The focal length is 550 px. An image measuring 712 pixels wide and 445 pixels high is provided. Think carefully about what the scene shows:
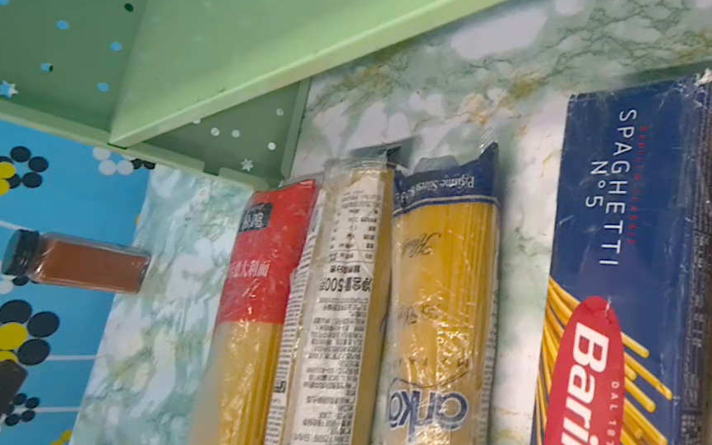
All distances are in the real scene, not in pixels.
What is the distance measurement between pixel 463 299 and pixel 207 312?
34.9cm

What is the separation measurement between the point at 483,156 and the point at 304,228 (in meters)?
0.182

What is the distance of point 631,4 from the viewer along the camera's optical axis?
269mm

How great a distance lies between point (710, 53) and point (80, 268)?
0.644 meters

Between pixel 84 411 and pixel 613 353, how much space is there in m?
0.677

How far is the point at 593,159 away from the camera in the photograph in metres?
0.227

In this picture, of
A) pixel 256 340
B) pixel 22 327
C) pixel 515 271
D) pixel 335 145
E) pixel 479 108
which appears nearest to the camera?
pixel 515 271

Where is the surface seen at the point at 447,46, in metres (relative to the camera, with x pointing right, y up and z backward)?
(0.064, 0.119, -0.397)

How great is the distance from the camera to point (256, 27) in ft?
1.053

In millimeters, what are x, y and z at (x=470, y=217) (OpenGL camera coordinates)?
(62, 2, -304)

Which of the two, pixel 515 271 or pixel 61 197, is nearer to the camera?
pixel 515 271

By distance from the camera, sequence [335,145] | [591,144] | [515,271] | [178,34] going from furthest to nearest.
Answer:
[335,145] > [178,34] > [515,271] > [591,144]

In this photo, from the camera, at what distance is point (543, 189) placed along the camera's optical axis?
0.296 m

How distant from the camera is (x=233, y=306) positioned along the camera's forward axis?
475 millimetres

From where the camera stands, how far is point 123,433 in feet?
2.177

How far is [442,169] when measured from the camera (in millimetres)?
323

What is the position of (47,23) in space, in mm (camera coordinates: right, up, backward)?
(-190, 127, -463)

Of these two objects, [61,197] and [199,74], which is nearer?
[199,74]

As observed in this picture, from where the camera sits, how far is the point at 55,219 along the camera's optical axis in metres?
0.807

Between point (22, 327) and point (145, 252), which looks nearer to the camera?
point (145, 252)

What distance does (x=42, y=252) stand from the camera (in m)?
0.686

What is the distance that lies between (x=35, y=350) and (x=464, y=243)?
2.102 feet

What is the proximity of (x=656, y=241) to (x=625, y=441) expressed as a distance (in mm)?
72
